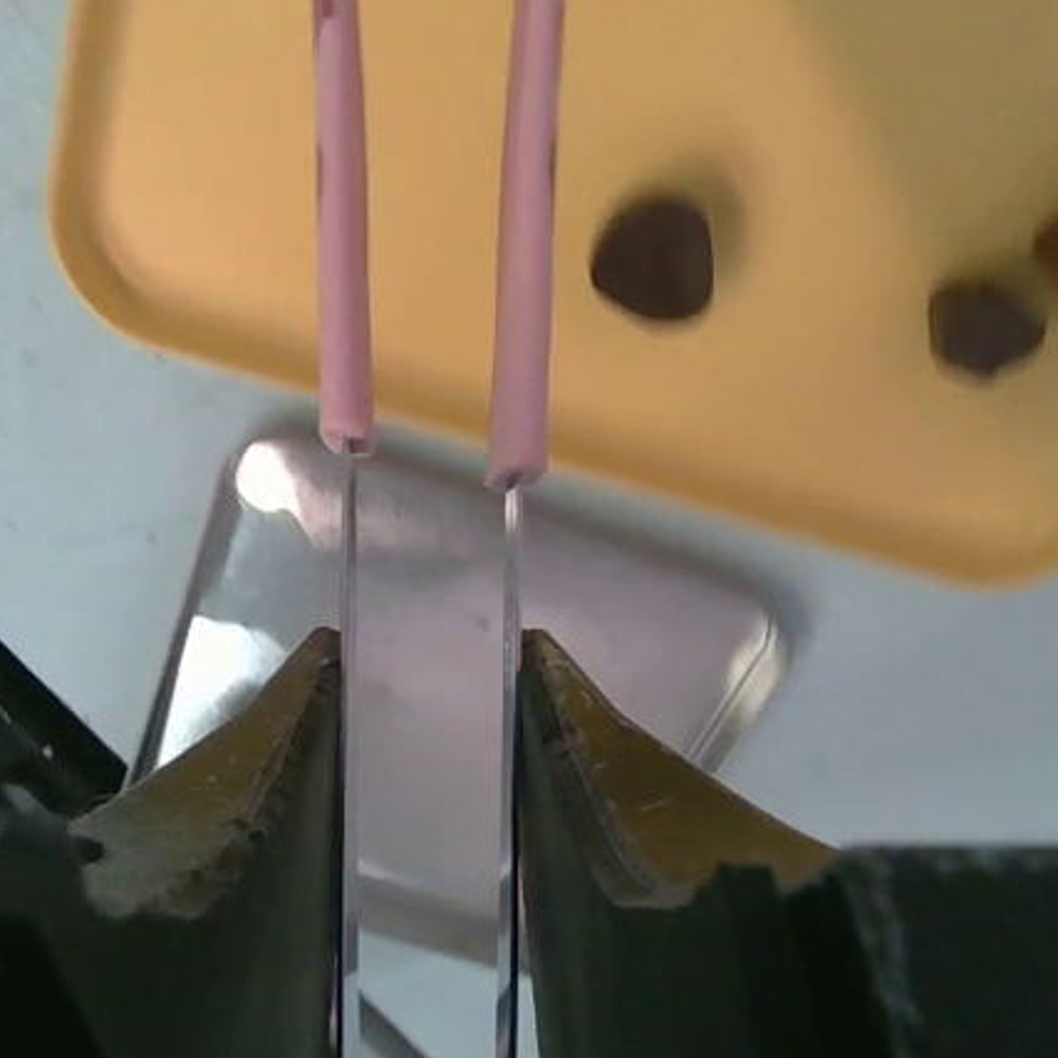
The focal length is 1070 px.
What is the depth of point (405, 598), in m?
0.340
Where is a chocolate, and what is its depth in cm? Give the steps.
Pixel: (652, 258)
Edge pixels: (651, 196), (651, 320)
Apparent size = 320 − 196 = 124 px
Real size ≈ 3.0 cm
Distance from the camera = focal length × real size / apparent size = 1070 × 3.0 / 124 = 25.9 cm
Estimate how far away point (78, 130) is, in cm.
27.1
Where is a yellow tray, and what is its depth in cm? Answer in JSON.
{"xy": [880, 68], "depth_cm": 26.0}
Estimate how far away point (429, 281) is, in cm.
29.1
